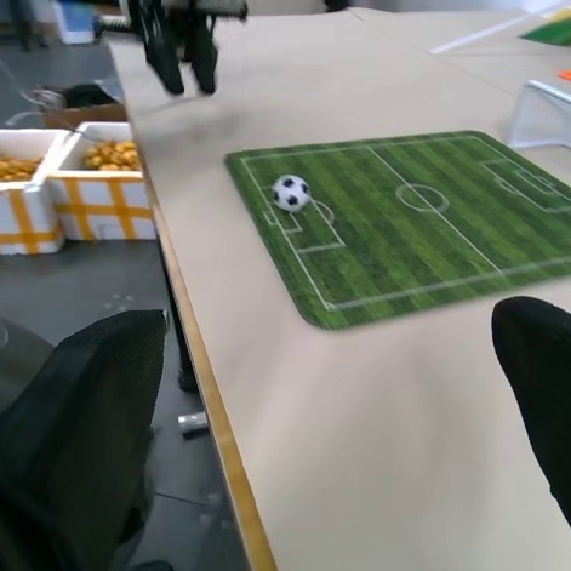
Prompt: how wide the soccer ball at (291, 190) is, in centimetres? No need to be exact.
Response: 2 cm

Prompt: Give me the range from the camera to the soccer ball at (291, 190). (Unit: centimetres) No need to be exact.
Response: 29 cm

